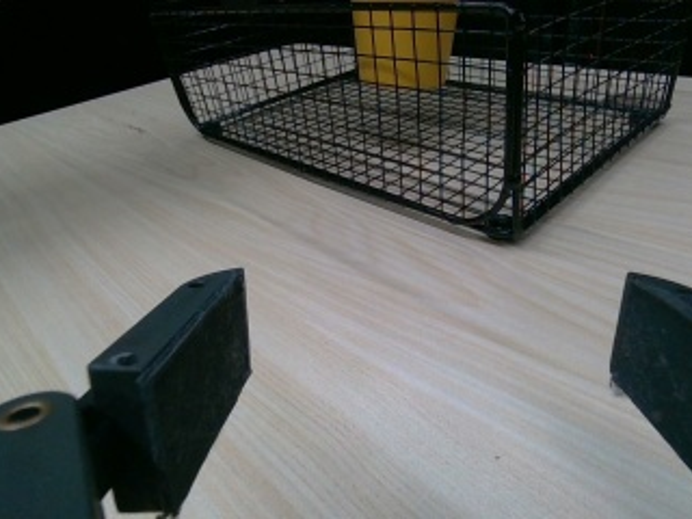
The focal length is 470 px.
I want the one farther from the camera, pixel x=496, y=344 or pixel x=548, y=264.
pixel x=548, y=264
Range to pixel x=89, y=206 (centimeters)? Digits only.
33.6
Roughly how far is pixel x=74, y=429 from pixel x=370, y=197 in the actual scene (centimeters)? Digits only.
24.3
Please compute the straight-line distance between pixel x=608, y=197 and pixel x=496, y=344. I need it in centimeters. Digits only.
13.2
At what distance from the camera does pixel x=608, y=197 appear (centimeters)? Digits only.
24.7
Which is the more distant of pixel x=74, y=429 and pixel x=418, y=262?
pixel x=418, y=262
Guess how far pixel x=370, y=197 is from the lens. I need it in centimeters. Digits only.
28.7
